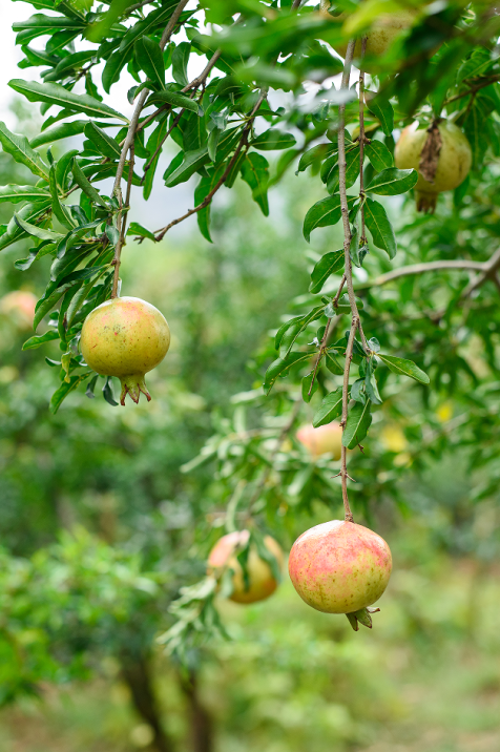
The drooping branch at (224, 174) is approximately 0.2 inches in width.
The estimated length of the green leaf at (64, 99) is 4.4 inches.
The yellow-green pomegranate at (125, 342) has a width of 2.9 inches.
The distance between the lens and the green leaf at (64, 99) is 31.4 inches.
